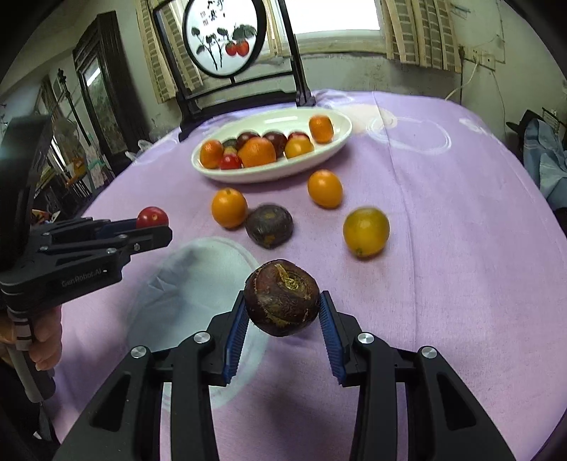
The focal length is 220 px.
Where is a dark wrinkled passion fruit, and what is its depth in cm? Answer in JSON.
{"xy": [282, 297], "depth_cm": 10.3}
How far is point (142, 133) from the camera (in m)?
1.236
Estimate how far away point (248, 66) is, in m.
0.369
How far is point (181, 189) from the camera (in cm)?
30.9
